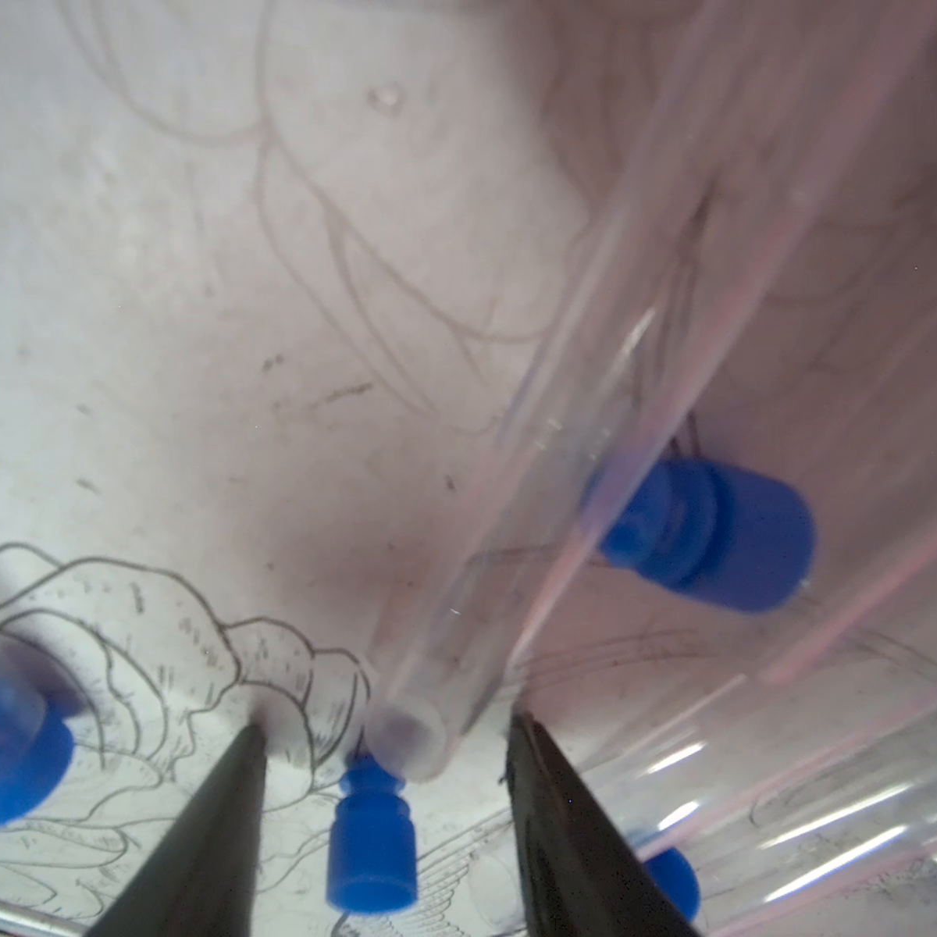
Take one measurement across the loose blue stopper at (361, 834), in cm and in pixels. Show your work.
True size ≈ 1.5 cm
Opposite edges: (330, 834), (415, 834)
Size in the image = 415 - 330 = 85 px
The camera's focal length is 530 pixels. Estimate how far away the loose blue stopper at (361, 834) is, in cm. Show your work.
Depth = focal length * true size / size in the image = 530 * 1.5 / 85 = 9.4 cm
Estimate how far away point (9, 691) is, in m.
0.079
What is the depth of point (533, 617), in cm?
8.1
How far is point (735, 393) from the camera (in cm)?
6.1
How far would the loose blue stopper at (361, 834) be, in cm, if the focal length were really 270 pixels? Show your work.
Depth = focal length * true size / size in the image = 270 * 1.5 / 85 = 4.8 cm
